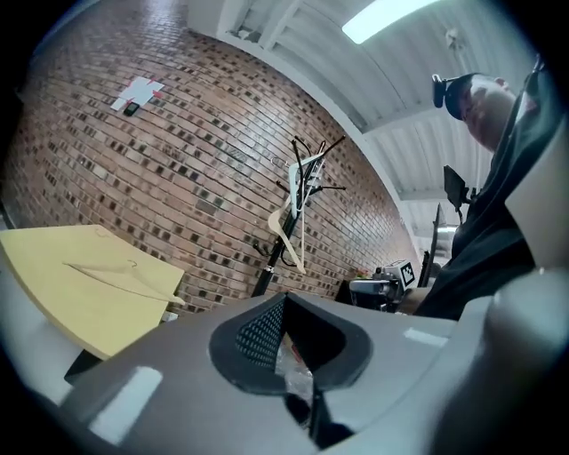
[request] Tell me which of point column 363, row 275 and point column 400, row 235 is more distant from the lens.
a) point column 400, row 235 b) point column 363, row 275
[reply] a) point column 400, row 235
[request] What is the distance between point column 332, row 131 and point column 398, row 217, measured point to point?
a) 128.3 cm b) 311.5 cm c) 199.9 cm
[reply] c) 199.9 cm
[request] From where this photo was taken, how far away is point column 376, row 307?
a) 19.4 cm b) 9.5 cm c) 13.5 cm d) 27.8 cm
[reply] d) 27.8 cm
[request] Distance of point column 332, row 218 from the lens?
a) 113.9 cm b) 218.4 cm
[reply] a) 113.9 cm
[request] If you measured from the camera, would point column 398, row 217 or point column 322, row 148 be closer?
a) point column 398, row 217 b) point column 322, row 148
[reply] b) point column 322, row 148
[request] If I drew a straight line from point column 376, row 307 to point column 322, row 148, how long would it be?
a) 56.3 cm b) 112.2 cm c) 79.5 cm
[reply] c) 79.5 cm
